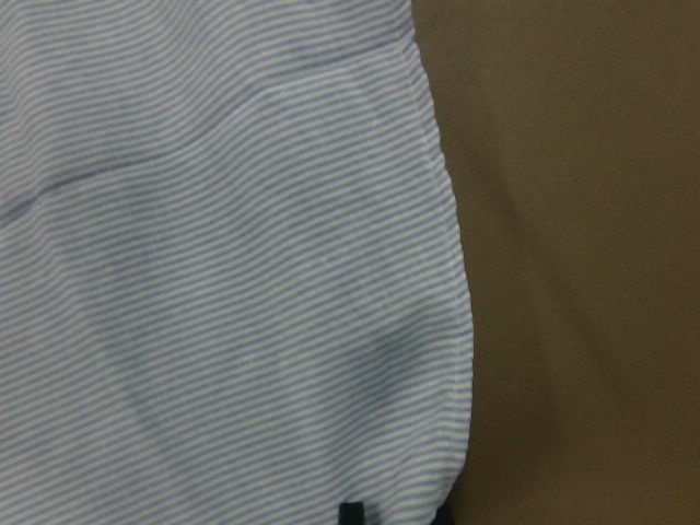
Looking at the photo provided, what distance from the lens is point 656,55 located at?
6.58 inches

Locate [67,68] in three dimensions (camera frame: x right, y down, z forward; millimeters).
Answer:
(-89, -60, 158)

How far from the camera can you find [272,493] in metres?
0.146

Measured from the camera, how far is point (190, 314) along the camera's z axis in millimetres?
153

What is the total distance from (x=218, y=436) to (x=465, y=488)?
2.97 inches

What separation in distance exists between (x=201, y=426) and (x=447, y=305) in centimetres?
8.0

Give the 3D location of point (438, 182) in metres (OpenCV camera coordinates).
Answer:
(0.027, -0.024, 0.155)

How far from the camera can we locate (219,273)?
0.503 ft

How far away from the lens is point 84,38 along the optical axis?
0.522ft

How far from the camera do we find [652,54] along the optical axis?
6.58 inches

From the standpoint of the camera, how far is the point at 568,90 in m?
0.165

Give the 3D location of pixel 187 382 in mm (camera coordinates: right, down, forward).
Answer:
(-49, 36, 150)

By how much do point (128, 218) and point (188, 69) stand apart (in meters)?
0.049

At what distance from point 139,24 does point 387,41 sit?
0.079 metres

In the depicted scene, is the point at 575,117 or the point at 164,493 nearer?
the point at 164,493

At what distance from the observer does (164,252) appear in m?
0.156

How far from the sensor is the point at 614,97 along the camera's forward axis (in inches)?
6.51

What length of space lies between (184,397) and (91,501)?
0.038m

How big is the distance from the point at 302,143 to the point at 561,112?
0.086 metres
